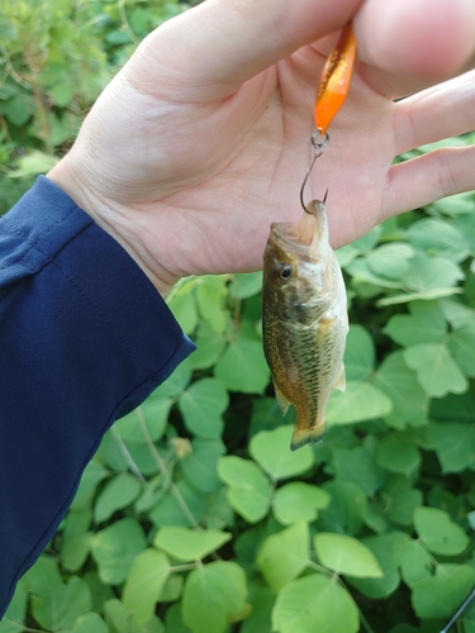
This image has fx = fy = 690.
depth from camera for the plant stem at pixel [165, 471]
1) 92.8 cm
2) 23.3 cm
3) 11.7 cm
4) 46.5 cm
4

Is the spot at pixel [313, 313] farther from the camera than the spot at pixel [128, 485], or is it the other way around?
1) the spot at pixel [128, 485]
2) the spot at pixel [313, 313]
1

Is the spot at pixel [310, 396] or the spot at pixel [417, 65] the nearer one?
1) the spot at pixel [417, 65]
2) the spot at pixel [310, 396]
1

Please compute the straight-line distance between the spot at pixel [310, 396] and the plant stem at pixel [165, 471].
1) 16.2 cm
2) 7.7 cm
1

